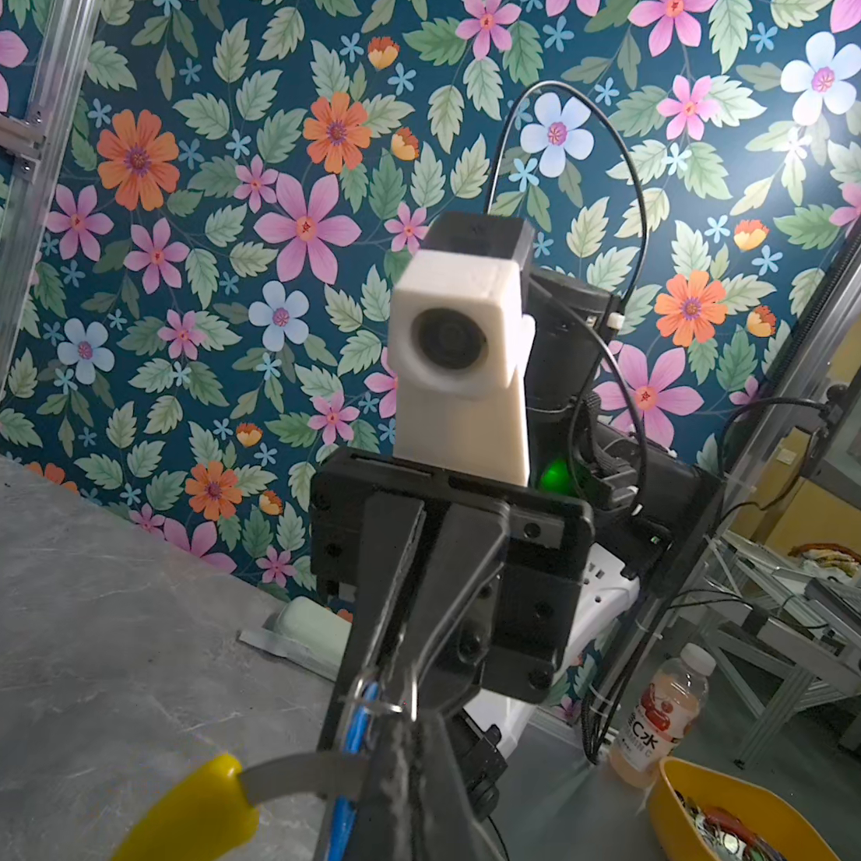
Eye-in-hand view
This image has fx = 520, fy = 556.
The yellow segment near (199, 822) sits 110 mm from the camera.
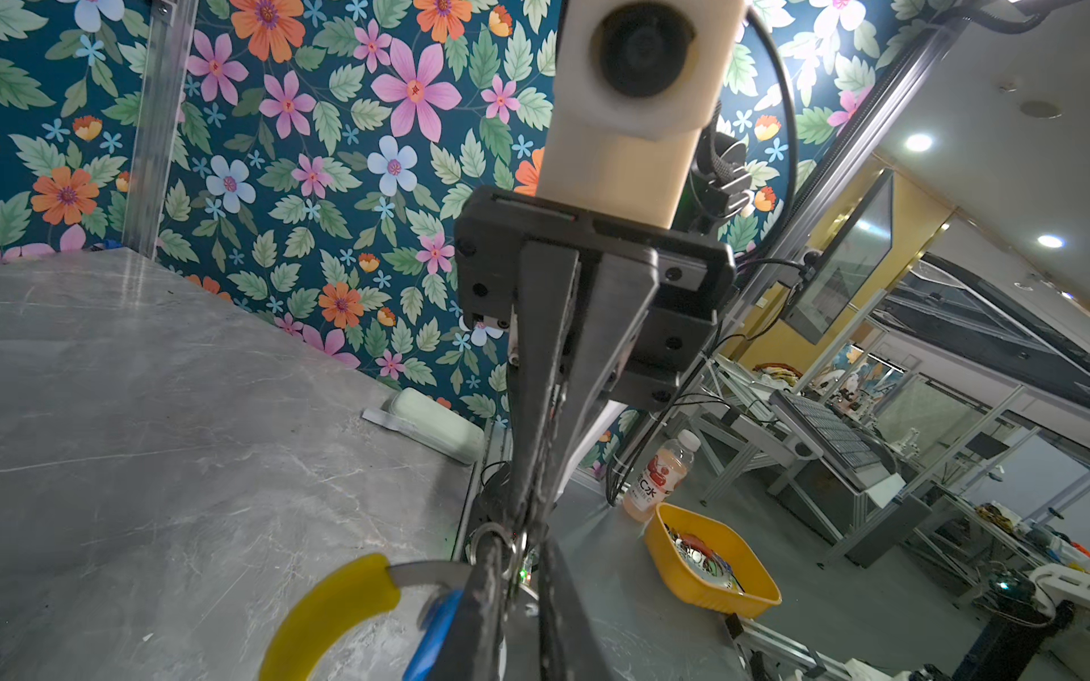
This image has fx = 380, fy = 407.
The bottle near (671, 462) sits 727 mm from the camera.
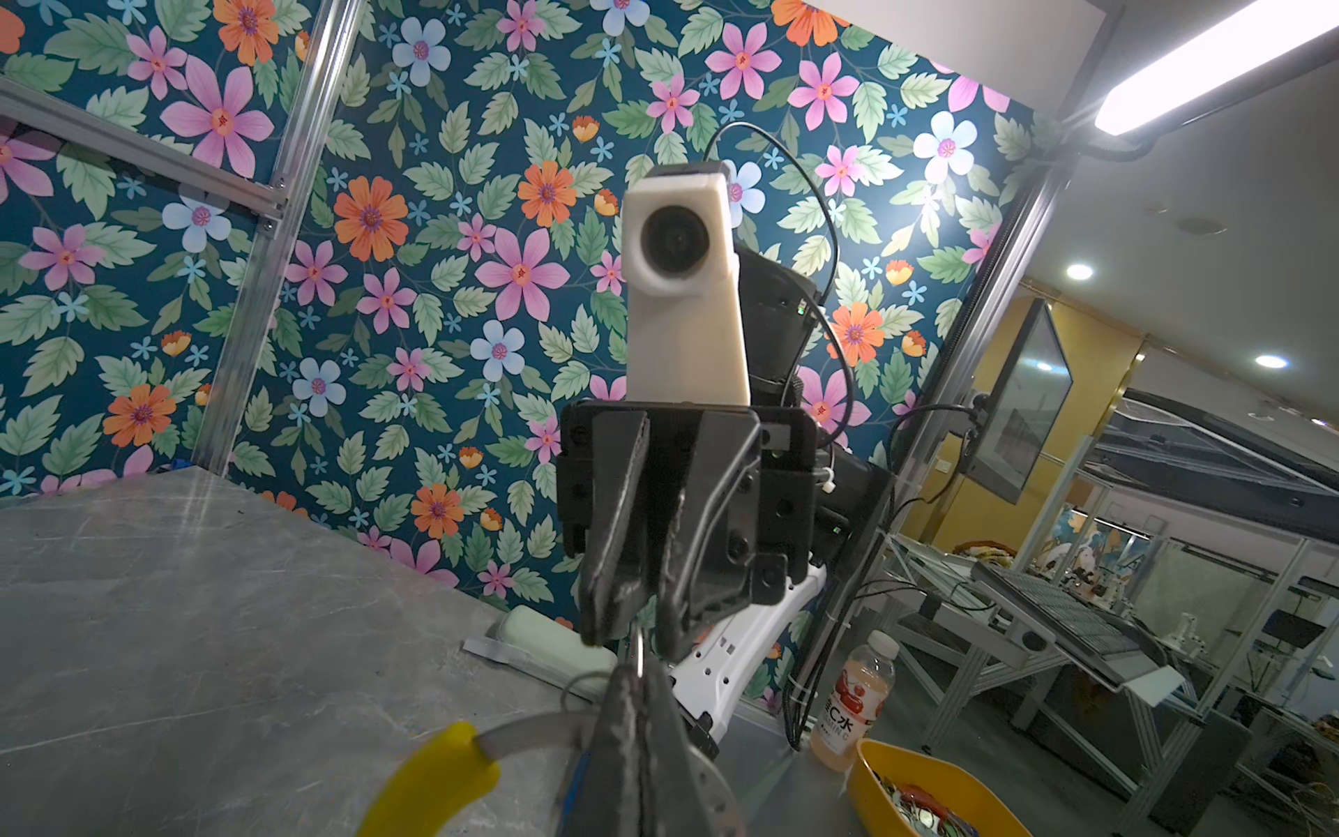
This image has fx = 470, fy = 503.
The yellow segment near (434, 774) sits 101 mm from the camera.
